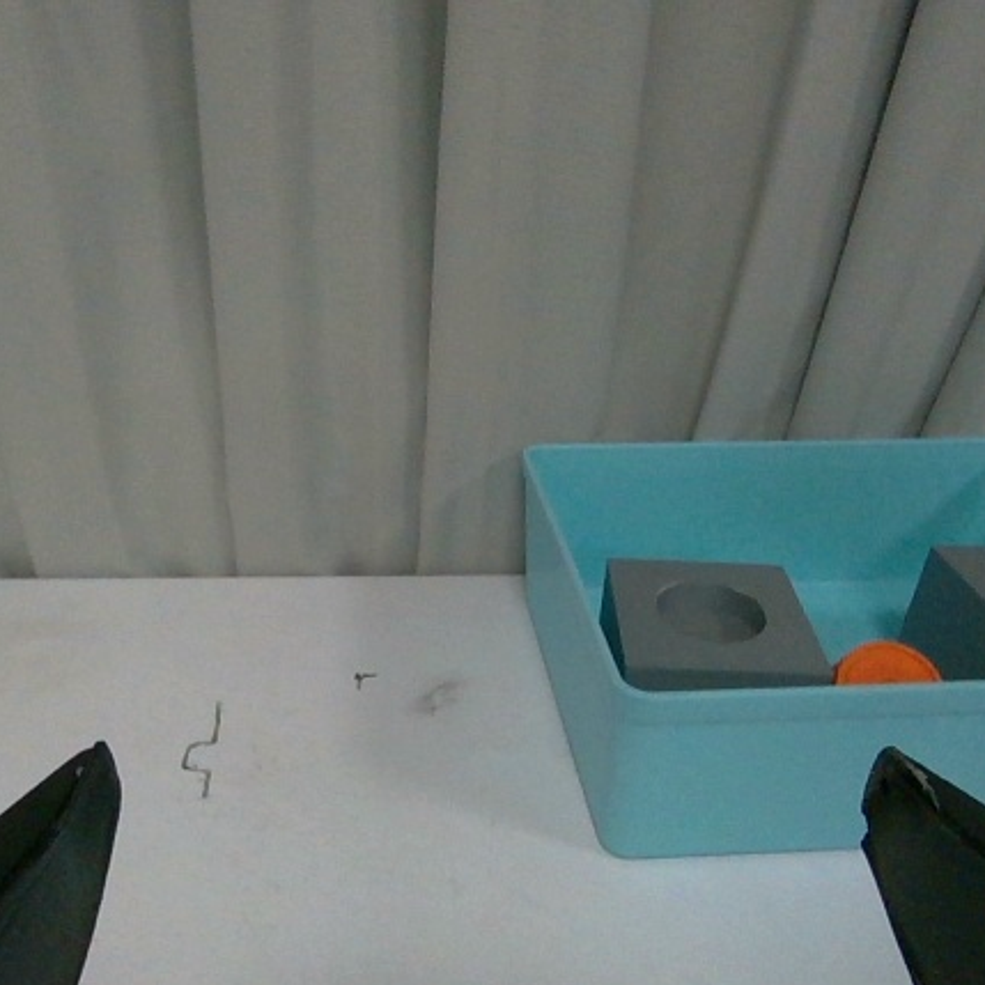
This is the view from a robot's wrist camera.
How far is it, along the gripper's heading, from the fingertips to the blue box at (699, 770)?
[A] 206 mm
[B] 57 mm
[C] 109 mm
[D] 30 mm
A
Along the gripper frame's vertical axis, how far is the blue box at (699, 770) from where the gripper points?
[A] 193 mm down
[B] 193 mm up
A
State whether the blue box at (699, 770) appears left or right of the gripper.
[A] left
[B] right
B
